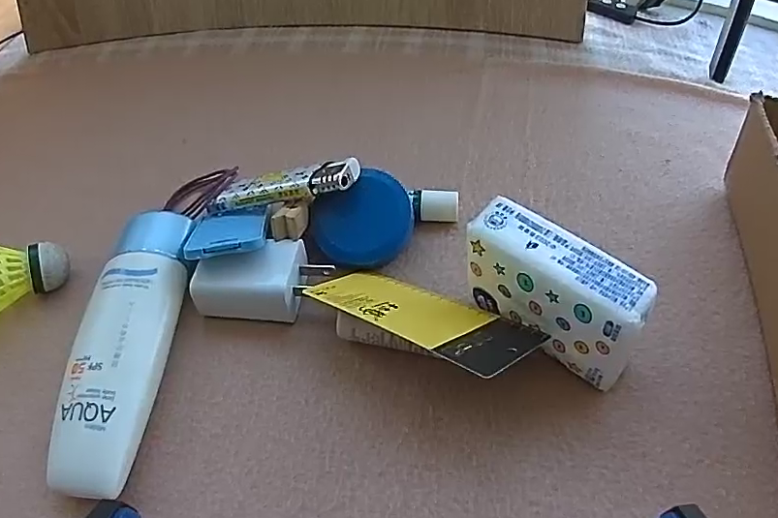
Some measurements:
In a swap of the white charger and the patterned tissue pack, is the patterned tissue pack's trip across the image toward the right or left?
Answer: left
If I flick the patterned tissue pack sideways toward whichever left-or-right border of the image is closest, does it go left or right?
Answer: right
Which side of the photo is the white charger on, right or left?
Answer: left
